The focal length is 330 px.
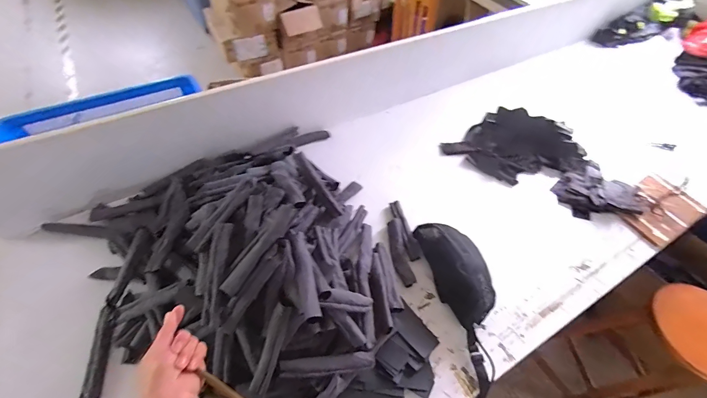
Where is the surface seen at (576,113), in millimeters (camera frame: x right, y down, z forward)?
(911, -348, 1326)

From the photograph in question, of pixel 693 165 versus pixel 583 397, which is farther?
pixel 583 397

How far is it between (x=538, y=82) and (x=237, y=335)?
157.3cm

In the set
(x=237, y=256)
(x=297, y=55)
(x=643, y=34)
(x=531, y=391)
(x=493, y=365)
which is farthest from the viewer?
(x=297, y=55)

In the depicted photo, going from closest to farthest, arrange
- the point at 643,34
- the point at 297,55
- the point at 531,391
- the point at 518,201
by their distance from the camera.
the point at 518,201 → the point at 531,391 → the point at 643,34 → the point at 297,55

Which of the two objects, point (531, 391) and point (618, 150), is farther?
point (531, 391)

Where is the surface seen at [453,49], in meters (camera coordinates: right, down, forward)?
(0.405, -0.609, 1.323)

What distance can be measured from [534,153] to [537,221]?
0.869 feet

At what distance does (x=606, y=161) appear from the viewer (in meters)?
1.176

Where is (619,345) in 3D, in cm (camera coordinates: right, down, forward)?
(106.6, 58.5, 130.0)

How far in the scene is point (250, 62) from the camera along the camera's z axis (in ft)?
8.002

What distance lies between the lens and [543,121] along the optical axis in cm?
114.5

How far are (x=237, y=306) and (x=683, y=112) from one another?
1843 mm

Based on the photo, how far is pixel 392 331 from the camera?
0.723 m

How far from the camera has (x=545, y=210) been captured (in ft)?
3.315

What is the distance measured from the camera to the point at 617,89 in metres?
1.474

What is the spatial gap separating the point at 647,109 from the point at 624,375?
108.6 centimetres

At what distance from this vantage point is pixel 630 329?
1.237m

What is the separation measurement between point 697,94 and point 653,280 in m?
0.855

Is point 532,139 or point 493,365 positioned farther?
point 532,139

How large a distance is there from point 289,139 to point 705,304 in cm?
137.6

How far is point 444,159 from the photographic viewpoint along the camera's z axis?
3.635 feet

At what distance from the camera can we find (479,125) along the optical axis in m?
1.203
